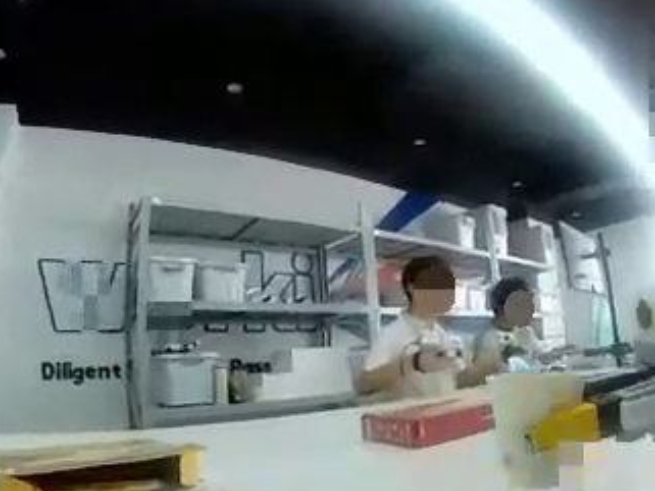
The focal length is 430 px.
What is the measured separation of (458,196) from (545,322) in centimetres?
173.9

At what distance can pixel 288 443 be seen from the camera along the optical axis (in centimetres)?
74.7

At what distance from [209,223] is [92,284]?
834 mm

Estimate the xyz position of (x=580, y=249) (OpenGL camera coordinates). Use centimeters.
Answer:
(137.3, 1.8, -208.3)

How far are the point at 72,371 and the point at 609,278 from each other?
3.162 m

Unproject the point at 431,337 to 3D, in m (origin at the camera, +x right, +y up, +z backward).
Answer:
(0.429, -0.376, -1.726)

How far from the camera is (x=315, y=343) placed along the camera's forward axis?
319.7 centimetres

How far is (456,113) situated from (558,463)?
3318 millimetres

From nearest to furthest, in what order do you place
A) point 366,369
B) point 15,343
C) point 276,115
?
point 366,369, point 15,343, point 276,115

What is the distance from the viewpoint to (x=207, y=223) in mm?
2591

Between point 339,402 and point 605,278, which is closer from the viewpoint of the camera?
point 605,278

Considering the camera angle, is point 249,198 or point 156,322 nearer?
point 156,322

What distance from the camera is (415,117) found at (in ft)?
10.581

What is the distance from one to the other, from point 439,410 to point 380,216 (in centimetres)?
337.6

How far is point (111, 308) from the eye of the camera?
2434mm

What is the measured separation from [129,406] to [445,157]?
10.635 ft

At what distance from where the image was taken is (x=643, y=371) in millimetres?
247

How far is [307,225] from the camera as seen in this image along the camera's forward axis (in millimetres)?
2821

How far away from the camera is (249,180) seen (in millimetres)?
3278

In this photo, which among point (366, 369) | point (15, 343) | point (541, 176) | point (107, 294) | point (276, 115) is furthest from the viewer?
point (541, 176)

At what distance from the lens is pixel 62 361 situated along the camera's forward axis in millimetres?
2169

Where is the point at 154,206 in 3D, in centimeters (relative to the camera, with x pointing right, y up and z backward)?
(-94.1, 23.2, -222.4)

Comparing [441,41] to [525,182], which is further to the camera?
[525,182]
